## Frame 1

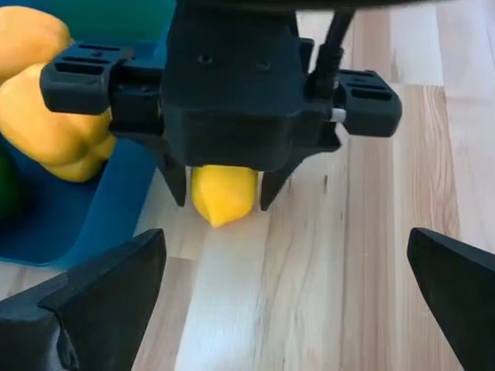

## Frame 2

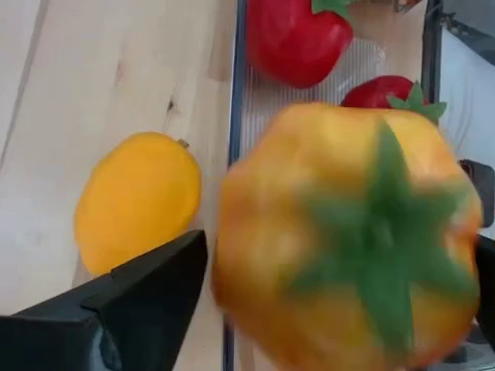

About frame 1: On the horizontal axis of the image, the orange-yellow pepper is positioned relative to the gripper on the left.
